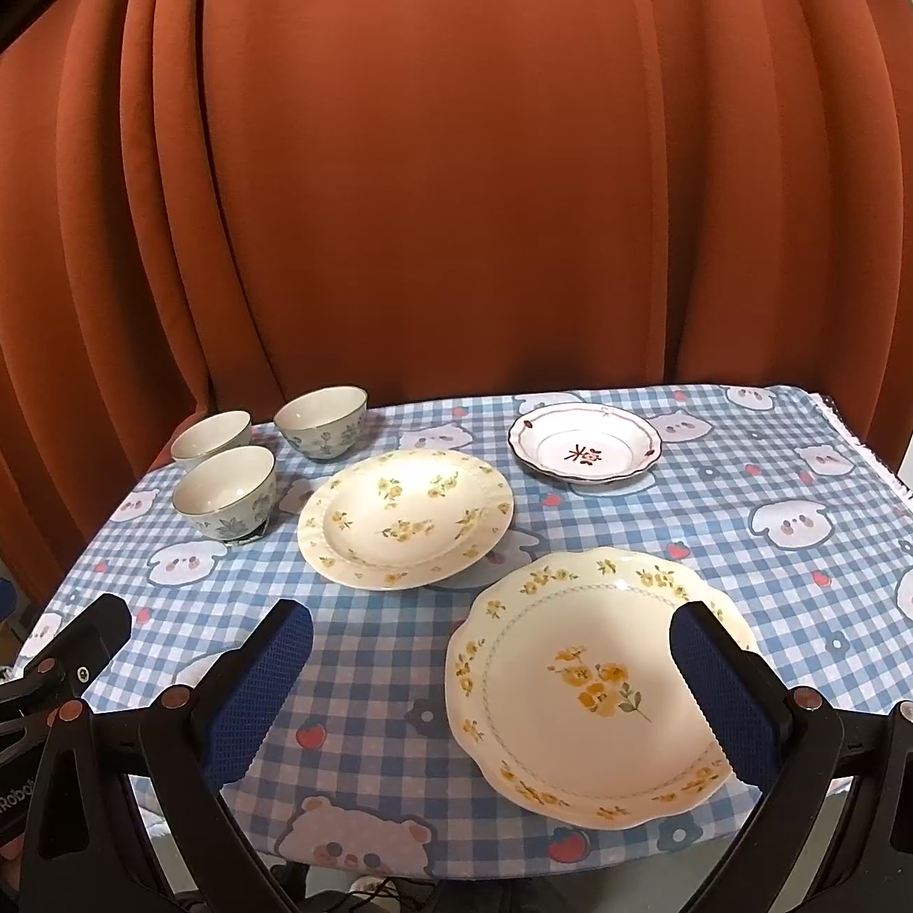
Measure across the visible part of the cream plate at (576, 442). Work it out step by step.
Actual size ≈ 17.4 cm
Edge pixels: (508, 436), (660, 449)
Apparent size = √((660 - 508)² + (449 - 436)²) = 153 px
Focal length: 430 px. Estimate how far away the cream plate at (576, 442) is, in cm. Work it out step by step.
Distance = focal length · actual size / apparent size = 430 · 17.4 / 153 = 48.9 cm
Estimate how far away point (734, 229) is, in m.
0.488
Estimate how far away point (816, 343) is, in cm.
59.0
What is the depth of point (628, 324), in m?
0.581
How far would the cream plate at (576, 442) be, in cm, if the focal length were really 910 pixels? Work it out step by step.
Distance = focal length · actual size / apparent size = 910 · 17.4 / 153 = 103.5 cm
